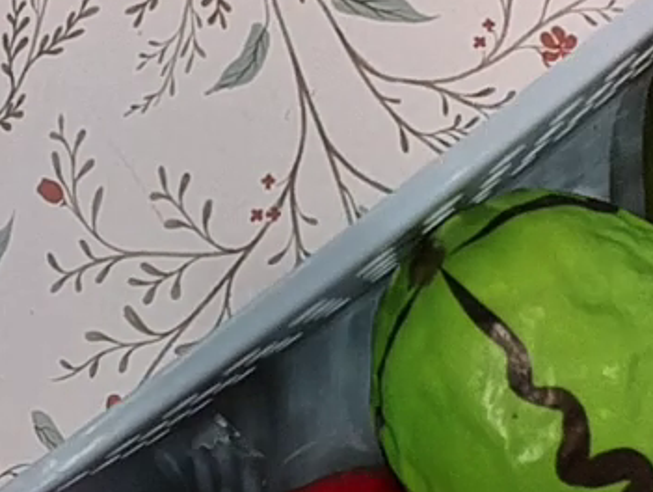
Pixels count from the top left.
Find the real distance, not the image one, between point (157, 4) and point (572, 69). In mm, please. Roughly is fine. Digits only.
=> 144
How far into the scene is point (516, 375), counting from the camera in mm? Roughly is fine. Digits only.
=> 99
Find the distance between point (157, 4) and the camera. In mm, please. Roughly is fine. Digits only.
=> 191
